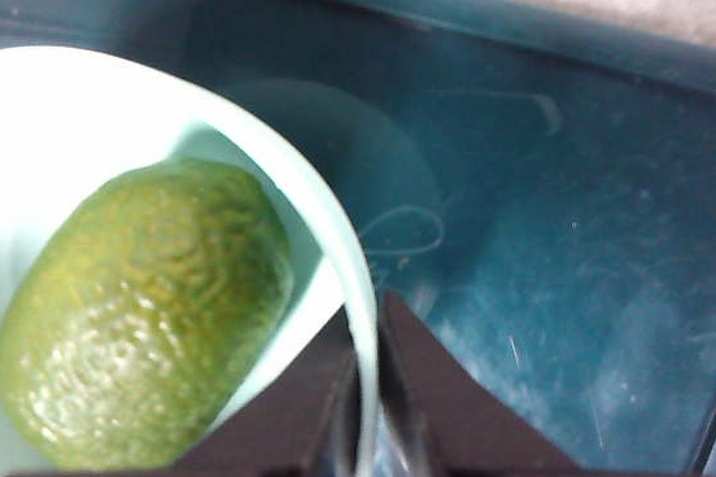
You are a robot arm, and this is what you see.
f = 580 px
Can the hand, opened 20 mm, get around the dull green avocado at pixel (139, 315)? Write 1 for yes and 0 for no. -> 0
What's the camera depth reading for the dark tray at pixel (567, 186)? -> around 143 mm
